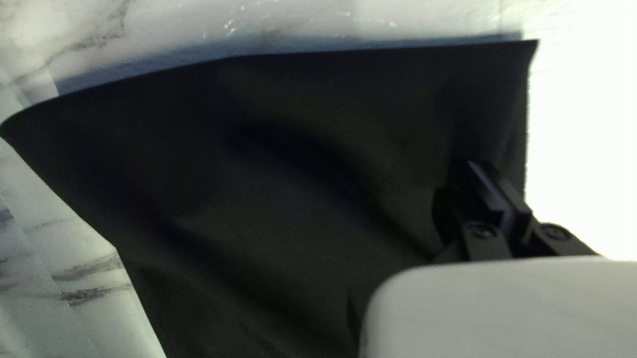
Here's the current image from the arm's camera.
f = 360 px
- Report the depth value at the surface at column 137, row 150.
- 180 mm
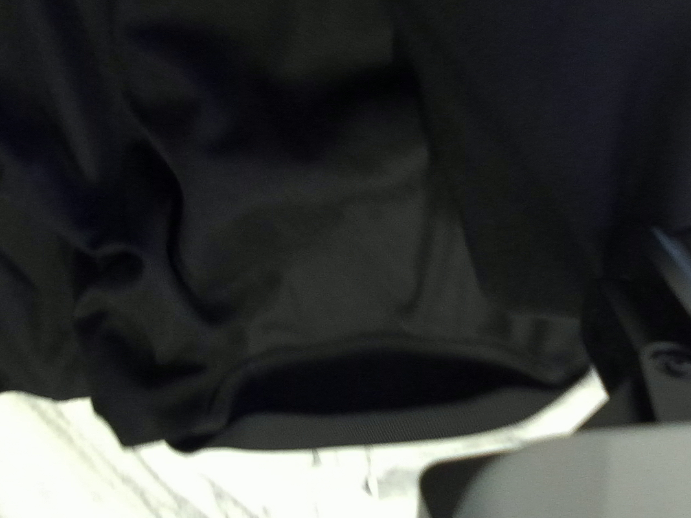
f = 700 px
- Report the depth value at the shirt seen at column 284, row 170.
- 248 mm
